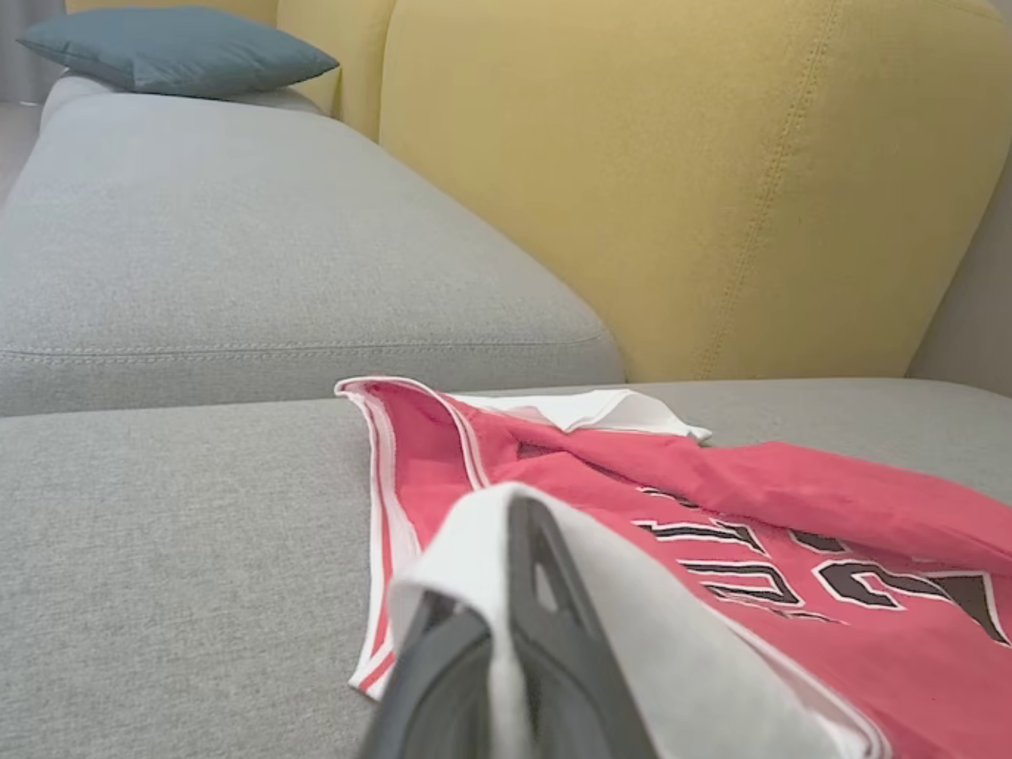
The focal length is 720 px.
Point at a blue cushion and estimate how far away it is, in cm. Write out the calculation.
Location: (177, 49)
Opposite edges: (19, 38), (336, 63)
Size in pixels = √((336 − 19)² + (63 − 38)²) = 318 px
Physical size ≈ 65.1 cm
Depth = focal length × physical size ÷ size in pixels = 720 × 65.1 ÷ 318 = 147.4 cm
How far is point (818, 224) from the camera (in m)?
0.603
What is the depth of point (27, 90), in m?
2.887
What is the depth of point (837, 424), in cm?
46.8
